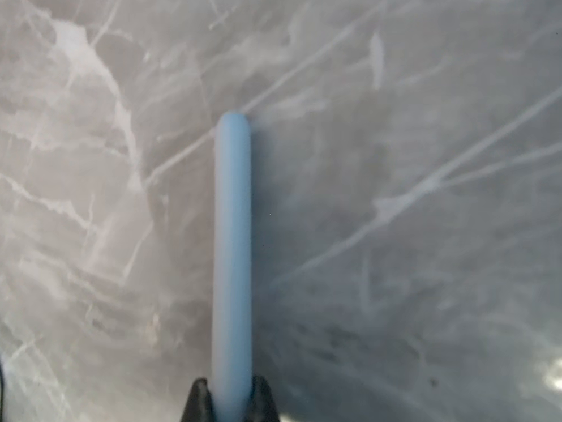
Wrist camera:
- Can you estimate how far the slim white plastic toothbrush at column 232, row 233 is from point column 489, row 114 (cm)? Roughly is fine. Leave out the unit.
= 6
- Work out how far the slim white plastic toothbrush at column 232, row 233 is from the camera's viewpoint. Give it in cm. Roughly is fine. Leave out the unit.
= 8
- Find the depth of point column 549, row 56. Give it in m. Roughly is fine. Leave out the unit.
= 0.08
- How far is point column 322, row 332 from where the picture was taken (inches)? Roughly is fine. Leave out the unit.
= 4
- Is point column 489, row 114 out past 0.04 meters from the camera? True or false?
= True.
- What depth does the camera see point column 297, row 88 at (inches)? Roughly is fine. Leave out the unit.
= 4
